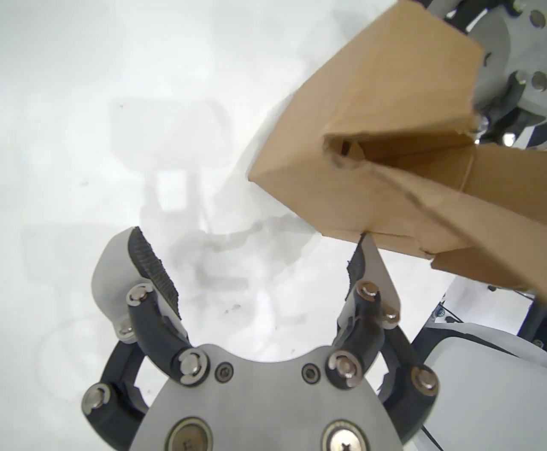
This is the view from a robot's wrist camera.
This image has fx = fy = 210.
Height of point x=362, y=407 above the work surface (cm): 11.7
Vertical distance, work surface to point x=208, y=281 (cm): 0.0
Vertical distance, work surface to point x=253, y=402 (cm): 10.7
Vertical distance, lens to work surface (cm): 14.6
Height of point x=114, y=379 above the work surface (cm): 7.9
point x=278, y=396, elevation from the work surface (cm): 10.8
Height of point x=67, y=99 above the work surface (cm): 0.0
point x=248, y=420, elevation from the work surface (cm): 11.0
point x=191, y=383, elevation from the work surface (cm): 9.7
